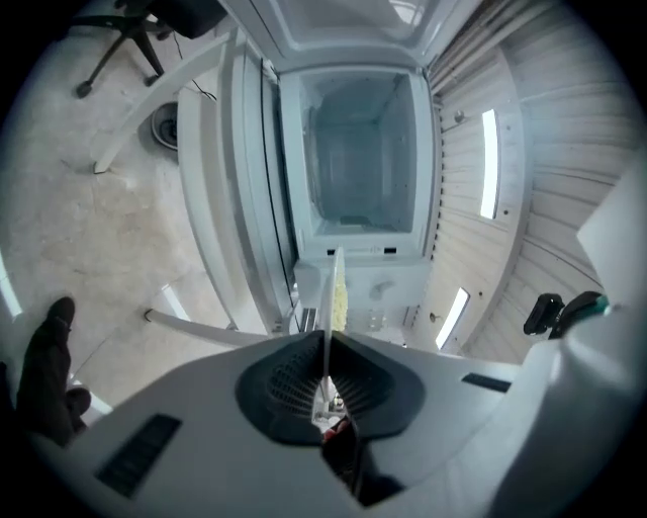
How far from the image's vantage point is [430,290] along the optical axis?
258.0 centimetres

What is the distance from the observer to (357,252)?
0.945ft

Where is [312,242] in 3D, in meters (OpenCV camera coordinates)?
(-0.022, -0.027, 0.294)

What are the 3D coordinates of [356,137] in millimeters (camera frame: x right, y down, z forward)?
(92, -345, 371)

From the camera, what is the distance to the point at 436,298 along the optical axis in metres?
2.35

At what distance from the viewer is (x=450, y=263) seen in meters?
2.03

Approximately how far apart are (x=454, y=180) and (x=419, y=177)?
2.65m

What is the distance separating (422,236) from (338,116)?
0.37m

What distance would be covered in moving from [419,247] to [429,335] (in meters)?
3.20

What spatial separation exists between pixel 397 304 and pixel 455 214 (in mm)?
2556

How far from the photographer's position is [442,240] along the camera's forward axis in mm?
2250

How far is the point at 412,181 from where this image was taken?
23.2cm

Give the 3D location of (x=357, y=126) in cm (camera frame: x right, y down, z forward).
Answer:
(9.5, -37.2, 35.5)

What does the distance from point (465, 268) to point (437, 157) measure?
1805 millimetres

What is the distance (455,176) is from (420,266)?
268.5 cm

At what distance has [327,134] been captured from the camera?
14.86 inches

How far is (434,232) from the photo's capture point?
95.74 inches

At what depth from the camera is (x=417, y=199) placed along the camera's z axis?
0.757 feet
